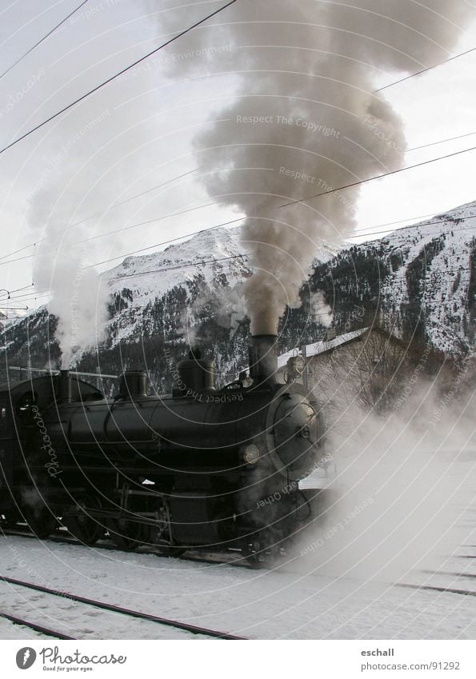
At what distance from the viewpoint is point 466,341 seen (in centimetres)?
6291

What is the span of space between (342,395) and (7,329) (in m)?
47.8

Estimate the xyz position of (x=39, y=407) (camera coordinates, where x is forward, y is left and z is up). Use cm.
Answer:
(1227, 410, -141)

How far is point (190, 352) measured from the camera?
9508mm

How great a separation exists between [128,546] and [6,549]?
2576 mm

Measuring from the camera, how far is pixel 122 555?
9.65m

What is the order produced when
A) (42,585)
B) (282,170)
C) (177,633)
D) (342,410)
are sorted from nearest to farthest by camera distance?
(177,633) → (42,585) → (282,170) → (342,410)

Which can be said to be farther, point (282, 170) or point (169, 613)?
point (282, 170)

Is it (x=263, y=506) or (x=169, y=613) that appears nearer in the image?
(x=169, y=613)

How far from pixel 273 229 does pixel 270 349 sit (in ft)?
6.51

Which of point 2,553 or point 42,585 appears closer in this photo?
point 42,585

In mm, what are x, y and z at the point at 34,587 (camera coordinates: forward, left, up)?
(7805, 2682, -3261)

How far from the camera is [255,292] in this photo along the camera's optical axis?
30.1 ft

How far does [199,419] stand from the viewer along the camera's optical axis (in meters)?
8.73

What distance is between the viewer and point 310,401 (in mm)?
9156

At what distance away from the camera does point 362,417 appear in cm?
2253

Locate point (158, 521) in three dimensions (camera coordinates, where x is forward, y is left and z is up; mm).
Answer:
(8906, 1188, -2725)

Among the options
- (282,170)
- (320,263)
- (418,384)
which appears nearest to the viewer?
(282,170)

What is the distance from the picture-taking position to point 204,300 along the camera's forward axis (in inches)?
1743

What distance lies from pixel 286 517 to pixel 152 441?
7.78 ft

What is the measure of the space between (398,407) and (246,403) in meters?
15.0

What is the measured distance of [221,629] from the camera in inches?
224

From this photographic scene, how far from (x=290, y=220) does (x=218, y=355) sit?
37.8 m
